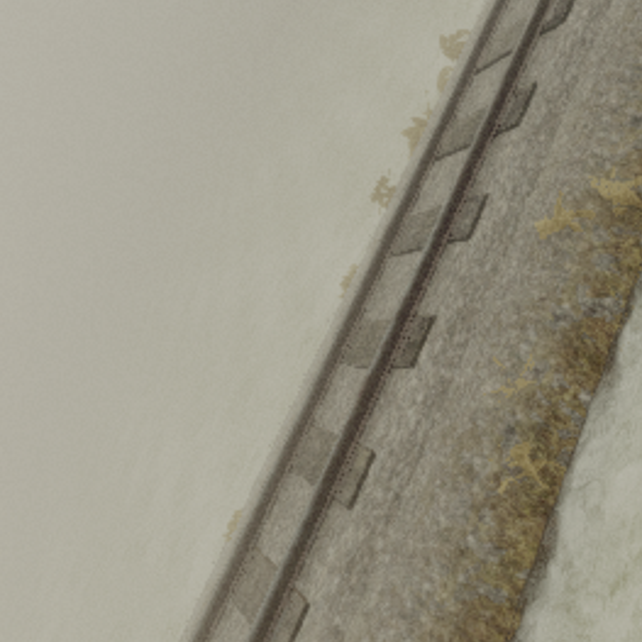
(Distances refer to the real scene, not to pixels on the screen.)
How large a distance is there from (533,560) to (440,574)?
72 centimetres

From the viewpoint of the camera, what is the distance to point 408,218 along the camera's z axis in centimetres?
967

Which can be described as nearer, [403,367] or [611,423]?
[611,423]

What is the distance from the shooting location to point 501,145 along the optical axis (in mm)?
8200

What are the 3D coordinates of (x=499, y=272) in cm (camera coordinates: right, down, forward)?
(171, -48, 724)

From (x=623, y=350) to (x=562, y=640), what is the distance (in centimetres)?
220

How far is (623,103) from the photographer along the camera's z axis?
6725 mm

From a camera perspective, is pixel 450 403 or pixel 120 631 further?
pixel 120 631

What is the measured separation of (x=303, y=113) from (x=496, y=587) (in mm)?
28089

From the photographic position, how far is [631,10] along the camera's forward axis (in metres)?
7.19

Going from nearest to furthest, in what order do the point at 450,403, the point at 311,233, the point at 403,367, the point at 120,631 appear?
the point at 450,403 → the point at 403,367 → the point at 120,631 → the point at 311,233

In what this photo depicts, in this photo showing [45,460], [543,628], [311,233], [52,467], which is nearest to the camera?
[543,628]

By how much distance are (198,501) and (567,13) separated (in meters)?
13.0

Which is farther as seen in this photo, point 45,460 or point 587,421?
point 45,460

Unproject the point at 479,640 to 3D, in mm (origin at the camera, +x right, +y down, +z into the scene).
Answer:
(1188, 2280, 5859)

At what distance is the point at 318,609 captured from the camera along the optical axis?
714 cm

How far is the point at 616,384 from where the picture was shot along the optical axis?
6053 millimetres

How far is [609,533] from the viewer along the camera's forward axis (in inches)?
230

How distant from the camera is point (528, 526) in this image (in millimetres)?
5963

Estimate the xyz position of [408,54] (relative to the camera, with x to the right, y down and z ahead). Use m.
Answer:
(2.38, -7.13, 19.98)

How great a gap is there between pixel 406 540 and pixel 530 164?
12.3 ft

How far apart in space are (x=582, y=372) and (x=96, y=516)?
24.0 meters
